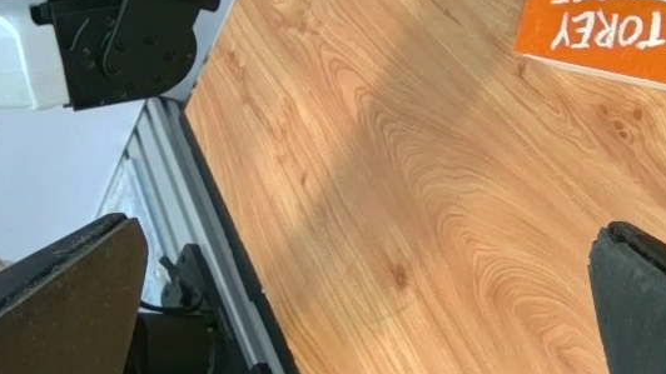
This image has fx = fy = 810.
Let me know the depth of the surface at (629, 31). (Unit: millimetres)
330 millimetres.
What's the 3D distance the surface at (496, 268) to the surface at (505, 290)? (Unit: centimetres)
1.3 centimetres.
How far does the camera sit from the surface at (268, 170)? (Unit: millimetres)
624 millimetres.
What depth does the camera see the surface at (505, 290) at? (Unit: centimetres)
41.0 centimetres.
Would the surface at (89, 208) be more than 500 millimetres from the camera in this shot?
Yes.
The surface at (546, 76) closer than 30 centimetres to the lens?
No.
